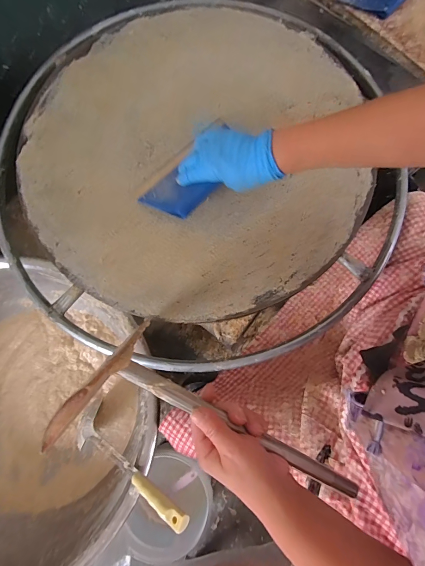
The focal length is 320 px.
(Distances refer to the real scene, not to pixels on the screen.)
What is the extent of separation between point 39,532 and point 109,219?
25.78 inches

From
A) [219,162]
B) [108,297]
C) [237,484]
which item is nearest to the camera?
[237,484]

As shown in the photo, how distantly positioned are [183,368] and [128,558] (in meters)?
0.33

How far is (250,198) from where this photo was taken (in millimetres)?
503

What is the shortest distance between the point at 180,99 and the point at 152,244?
0.870ft

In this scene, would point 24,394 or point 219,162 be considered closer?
point 219,162

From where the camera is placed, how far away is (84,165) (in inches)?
21.43

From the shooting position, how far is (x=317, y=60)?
1.806 ft

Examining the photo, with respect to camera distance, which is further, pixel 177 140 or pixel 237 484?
pixel 177 140

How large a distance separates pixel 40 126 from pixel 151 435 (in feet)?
1.87

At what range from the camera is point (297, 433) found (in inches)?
18.77

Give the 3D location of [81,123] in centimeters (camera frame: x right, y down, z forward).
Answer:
(-21.9, -27.1, 56.4)

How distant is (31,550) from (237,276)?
0.66 meters

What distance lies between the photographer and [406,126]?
32.6cm

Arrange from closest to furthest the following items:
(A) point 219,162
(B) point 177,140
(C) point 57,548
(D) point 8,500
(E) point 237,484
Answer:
1. (E) point 237,484
2. (A) point 219,162
3. (B) point 177,140
4. (C) point 57,548
5. (D) point 8,500

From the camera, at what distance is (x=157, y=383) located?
32.8cm

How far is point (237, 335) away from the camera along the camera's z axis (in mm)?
682

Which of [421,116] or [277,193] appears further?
[277,193]

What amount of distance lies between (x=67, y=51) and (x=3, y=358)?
2.280ft

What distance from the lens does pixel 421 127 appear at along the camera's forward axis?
322mm

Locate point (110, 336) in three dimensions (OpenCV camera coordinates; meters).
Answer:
(-0.241, 0.129, 0.801)

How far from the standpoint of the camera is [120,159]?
0.54 metres

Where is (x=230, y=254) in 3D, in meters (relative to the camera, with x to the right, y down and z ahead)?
(0.030, -0.045, 0.486)
